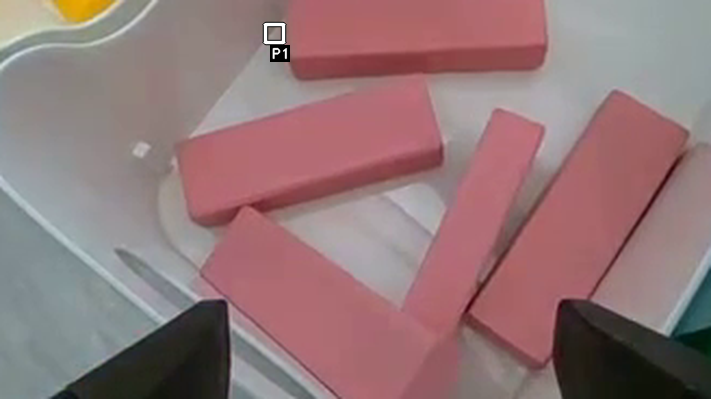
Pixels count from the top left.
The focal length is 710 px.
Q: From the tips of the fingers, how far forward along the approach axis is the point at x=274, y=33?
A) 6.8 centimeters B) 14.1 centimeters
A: B)
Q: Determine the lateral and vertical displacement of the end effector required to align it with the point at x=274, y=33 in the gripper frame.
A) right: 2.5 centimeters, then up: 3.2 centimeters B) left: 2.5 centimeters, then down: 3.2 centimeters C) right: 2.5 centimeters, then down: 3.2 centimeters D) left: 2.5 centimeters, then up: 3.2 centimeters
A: D)
